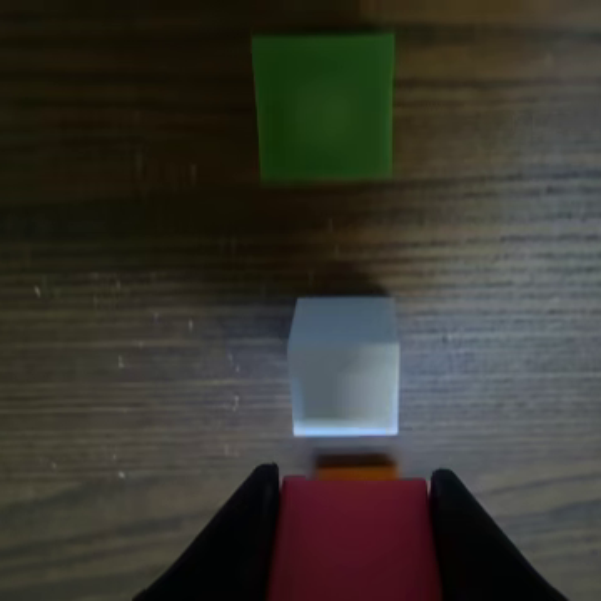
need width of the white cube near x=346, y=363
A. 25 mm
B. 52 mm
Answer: A.
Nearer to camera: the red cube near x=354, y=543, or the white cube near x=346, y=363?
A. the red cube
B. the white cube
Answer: A.
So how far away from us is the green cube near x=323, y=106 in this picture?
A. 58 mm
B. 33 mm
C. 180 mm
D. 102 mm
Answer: D.
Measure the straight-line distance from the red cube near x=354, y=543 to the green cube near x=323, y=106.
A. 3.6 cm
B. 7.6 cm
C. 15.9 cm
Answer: B.
